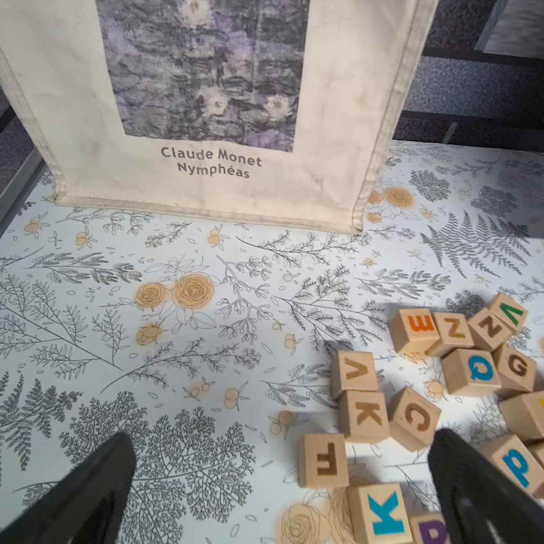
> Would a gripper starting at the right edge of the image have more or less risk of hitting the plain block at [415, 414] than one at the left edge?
More
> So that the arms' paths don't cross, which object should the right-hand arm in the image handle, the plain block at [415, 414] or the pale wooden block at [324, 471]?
The plain block
